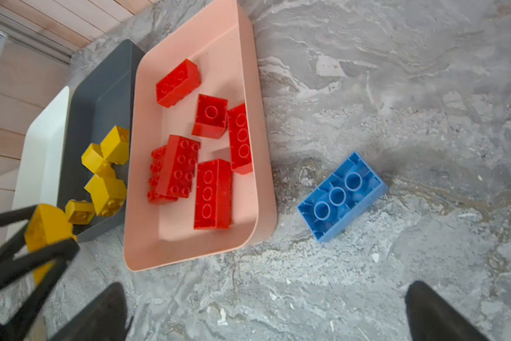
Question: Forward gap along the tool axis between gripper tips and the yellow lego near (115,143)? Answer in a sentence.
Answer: Counting only the direction the gripper points, the yellow lego near (115,143) is ahead of the jaw tips by 299 millimetres.

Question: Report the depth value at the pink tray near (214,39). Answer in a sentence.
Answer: The z-distance from the camera to the pink tray near (214,39) is 398 millimetres.

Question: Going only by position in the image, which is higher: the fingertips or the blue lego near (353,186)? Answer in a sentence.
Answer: In the image, the blue lego near (353,186) appears higher than the fingertips.

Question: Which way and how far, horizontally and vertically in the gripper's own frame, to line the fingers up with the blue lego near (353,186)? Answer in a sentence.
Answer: To line the gripper up with the blue lego near (353,186) in its own frame, it should move 69 millimetres right and 46 millimetres down.

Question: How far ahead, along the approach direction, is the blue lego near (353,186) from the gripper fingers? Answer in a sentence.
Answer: Projected onto the approach axis, the distance from the fingertips to the blue lego near (353,186) comes to 117 millimetres.

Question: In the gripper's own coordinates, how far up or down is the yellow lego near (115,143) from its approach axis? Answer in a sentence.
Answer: The TCP, moving up or down in the end effector's frame to center on the yellow lego near (115,143), needs to go 110 millimetres down.

